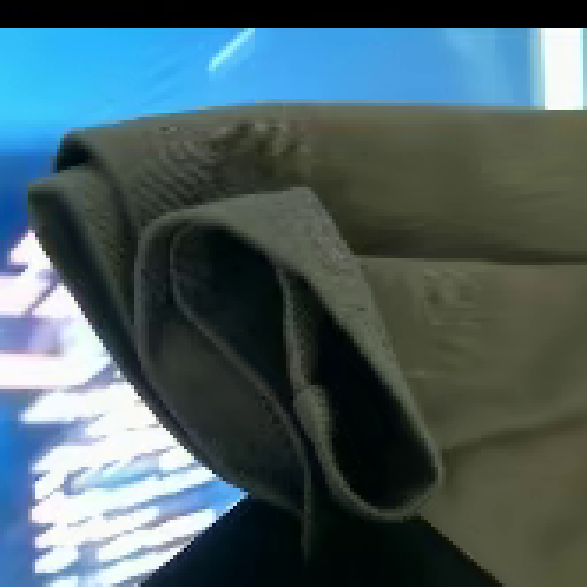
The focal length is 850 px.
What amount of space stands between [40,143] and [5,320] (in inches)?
1.67

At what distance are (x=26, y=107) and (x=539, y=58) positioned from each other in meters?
0.158

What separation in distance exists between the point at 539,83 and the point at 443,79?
0.037 meters

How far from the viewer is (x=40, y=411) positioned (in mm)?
198

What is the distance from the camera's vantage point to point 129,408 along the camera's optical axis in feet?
0.681

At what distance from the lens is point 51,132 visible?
0.203 meters

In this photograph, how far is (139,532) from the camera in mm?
207

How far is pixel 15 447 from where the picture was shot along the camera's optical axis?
0.196m

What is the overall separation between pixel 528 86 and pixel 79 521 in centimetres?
18.5

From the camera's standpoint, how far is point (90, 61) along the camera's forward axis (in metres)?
0.208

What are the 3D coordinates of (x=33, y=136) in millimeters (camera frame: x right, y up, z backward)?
(-61, 37, -201)

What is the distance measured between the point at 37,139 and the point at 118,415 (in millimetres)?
68

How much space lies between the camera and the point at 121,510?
0.206 m

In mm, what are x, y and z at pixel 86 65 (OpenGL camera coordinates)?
(-50, 55, -208)

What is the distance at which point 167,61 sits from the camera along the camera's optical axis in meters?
0.217

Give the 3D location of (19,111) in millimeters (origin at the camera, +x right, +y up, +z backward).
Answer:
(-64, 42, -200)

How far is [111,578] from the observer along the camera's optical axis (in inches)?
8.02

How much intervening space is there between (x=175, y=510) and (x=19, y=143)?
0.097 m
